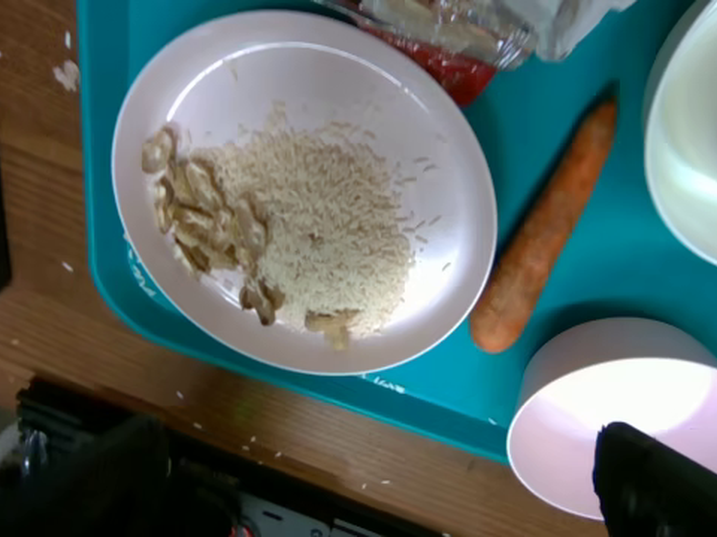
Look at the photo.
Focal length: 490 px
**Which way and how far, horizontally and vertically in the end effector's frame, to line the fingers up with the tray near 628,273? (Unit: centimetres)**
12.2 right, then 3.5 down

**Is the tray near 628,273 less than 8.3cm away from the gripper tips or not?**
no

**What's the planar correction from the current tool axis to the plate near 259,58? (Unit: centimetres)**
5.3 left, then 6.2 up

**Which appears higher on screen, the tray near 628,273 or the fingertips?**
the tray near 628,273

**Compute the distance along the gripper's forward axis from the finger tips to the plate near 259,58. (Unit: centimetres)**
15.6

